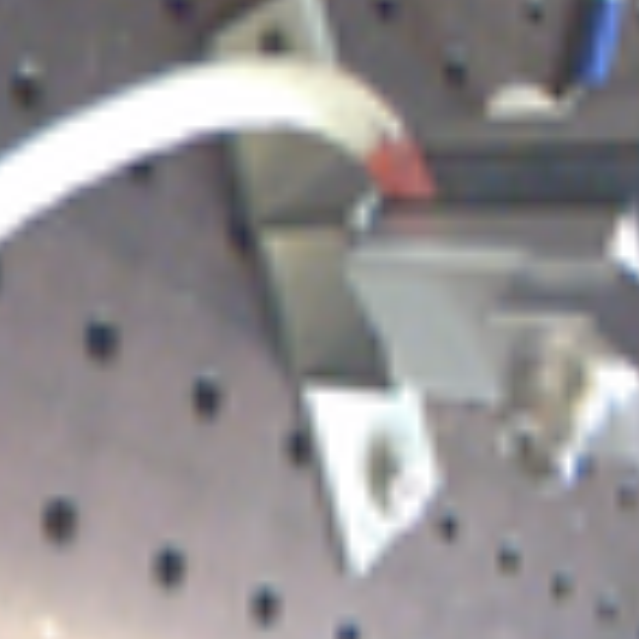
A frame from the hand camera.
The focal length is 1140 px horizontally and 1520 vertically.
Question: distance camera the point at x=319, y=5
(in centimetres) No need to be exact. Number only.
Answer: 22

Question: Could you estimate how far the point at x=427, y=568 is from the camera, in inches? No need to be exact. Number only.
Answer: 10

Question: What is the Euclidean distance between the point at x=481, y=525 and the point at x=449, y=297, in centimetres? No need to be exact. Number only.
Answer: 14

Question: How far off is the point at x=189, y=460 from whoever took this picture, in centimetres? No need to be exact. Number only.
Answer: 21

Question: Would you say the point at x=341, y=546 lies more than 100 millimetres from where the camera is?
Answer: yes

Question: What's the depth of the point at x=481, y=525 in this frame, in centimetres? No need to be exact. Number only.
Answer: 27

